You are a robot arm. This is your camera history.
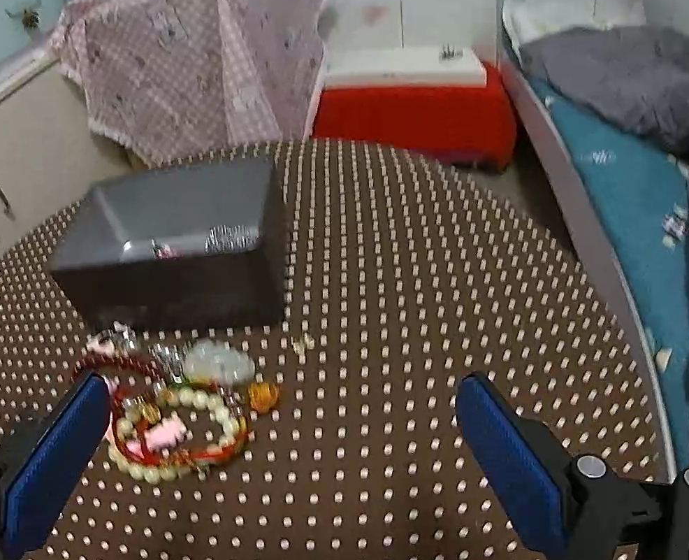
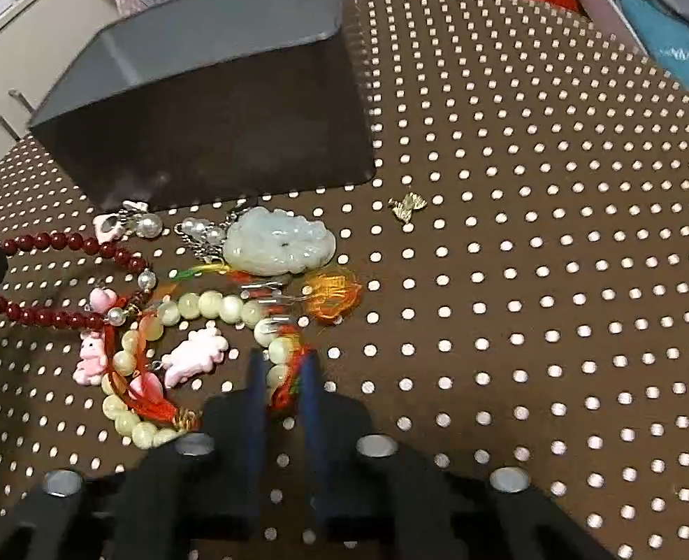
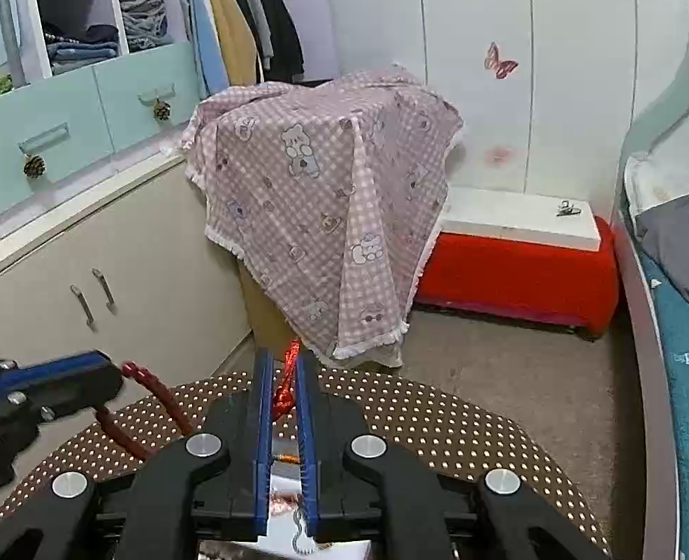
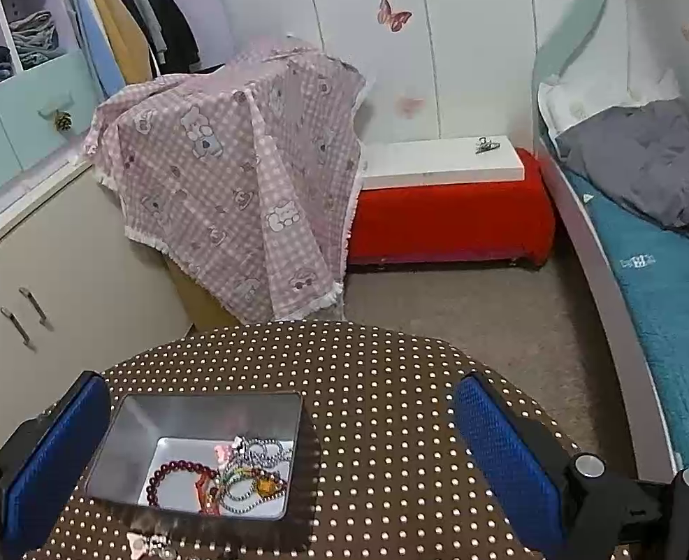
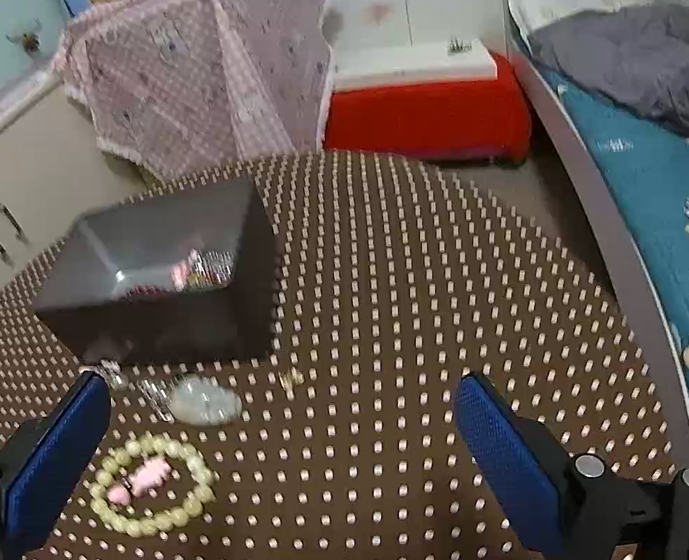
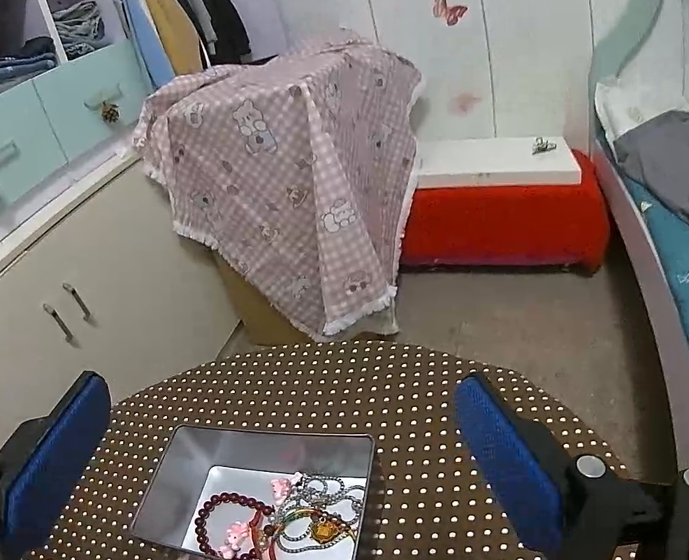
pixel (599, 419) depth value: 0.952 metres
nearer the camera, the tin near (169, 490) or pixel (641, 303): The tin near (169, 490)
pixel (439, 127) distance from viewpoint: 1.526 metres
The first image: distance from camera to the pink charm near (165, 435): 0.206 metres
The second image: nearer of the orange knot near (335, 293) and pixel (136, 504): Pixel (136, 504)
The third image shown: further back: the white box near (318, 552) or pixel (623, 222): Pixel (623, 222)
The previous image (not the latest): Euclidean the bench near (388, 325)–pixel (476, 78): 1.254 metres
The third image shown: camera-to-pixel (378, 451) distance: 0.081 metres
